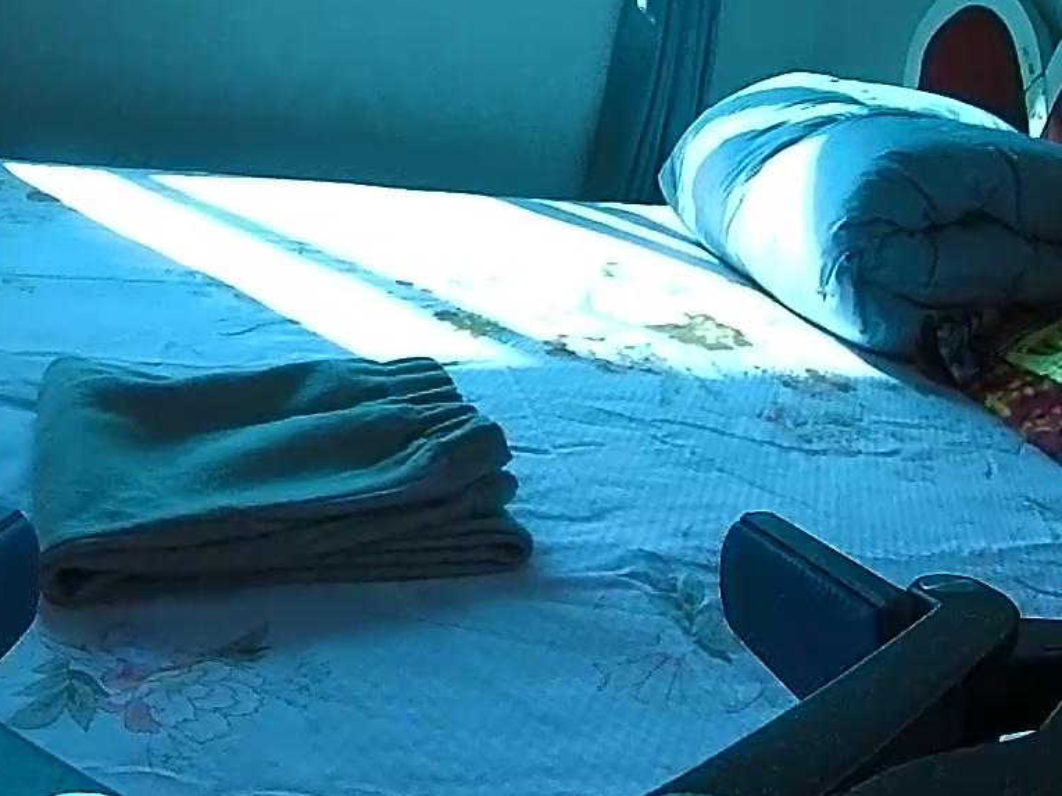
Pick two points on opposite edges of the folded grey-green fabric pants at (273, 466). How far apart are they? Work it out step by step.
True size ≈ 30.4 cm
Edge pixels: (27, 486), (509, 447)
Size in the image = √((509 − 27)² + (486 − 447)²) = 484 px
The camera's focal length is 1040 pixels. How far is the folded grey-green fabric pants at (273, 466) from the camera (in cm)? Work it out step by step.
Depth = focal length × true size ÷ size in the image = 1040 × 30.4 ÷ 484 = 65.3 cm
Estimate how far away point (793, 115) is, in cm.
133.0
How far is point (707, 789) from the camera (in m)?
0.07
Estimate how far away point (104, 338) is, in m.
0.89
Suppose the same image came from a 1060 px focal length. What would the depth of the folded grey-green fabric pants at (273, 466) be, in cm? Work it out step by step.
Depth = focal length × true size ÷ size in the image = 1060 × 30.4 ÷ 484 = 66.6 cm
